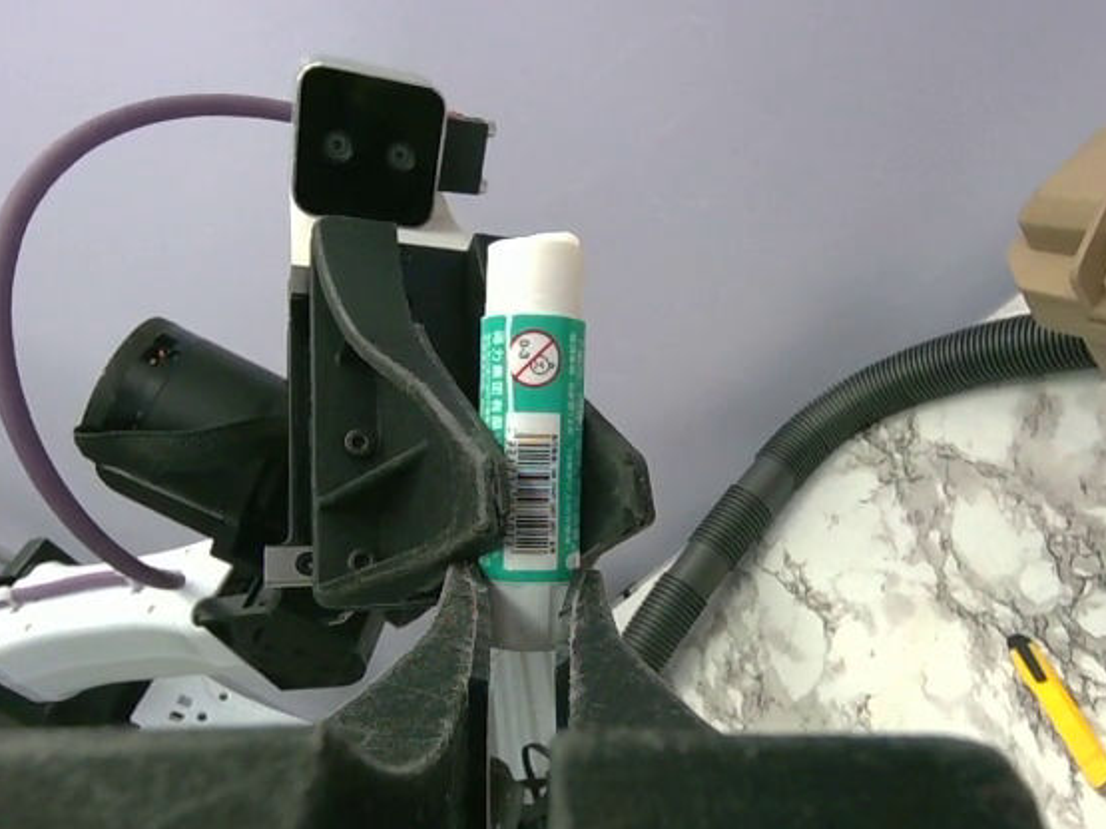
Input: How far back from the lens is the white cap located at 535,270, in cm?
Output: 13.6cm
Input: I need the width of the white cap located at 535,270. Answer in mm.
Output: 17mm
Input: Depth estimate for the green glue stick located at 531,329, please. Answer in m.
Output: 0.137m
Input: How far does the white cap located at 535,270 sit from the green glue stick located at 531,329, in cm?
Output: 1.0cm
